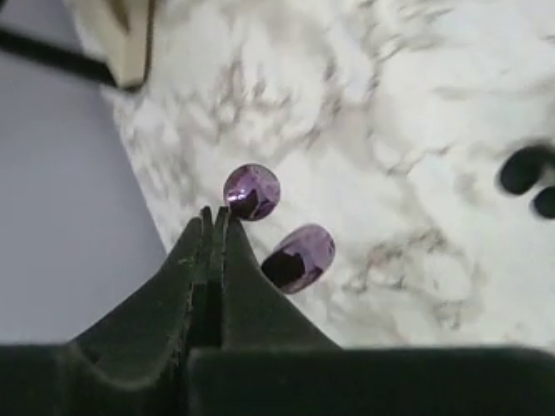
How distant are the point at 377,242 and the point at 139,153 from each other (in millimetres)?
431

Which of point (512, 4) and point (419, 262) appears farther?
point (419, 262)

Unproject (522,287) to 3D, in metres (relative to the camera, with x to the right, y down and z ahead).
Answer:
(0.101, 0.032, 0.280)

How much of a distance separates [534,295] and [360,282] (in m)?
0.138

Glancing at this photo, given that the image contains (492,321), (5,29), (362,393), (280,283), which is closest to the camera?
(362,393)

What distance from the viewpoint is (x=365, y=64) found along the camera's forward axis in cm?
30.2

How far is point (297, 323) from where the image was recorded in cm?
9.1

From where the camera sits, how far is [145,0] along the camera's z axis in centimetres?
47.6

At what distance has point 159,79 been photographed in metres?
0.560

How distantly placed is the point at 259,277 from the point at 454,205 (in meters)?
0.201

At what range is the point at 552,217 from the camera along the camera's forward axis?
235 mm

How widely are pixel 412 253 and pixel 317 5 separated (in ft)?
0.438

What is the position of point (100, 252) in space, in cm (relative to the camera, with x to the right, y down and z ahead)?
(-21.5, 5.3, 79.3)

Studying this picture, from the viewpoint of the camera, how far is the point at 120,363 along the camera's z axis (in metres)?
0.074

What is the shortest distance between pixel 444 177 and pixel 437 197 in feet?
0.042

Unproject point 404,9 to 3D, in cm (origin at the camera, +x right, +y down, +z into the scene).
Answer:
(5.2, -8.2, 26.4)

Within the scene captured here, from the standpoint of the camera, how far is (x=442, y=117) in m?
0.275

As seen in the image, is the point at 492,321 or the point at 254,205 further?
the point at 492,321

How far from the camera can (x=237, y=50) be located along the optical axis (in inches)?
16.12

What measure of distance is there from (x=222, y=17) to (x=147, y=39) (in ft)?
0.508

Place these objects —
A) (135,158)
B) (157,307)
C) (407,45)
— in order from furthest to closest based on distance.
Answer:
(135,158), (407,45), (157,307)

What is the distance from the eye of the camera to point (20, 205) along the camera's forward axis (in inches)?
29.47

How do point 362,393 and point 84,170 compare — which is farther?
point 84,170
